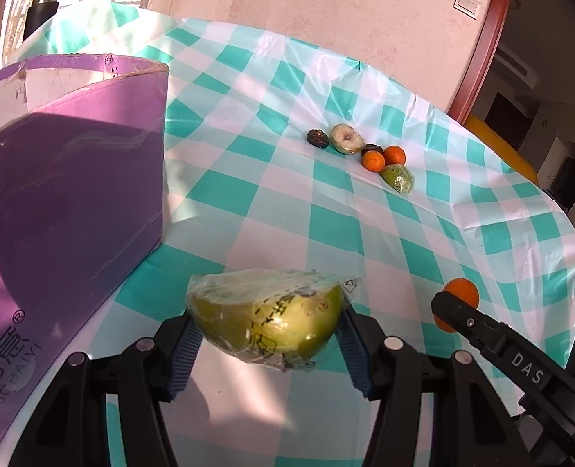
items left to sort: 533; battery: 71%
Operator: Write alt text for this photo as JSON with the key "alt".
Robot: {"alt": "Black gripper fingers around a plastic-wrapped item above a checked tablecloth, with round objects further back."}
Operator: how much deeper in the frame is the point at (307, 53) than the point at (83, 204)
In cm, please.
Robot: 31.9
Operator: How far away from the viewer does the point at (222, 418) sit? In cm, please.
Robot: 10.0
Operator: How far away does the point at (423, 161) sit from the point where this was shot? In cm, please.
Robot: 44.2
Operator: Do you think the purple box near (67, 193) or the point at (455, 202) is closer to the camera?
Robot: purple box near (67, 193)
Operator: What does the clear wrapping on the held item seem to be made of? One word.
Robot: Plastic
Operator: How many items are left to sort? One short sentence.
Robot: There are 533 items left to sort.
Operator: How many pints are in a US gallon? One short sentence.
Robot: There are 8 pints in a US gallon.
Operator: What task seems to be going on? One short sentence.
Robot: A gripper seems to be picking up or moving a wrapped item over a table.
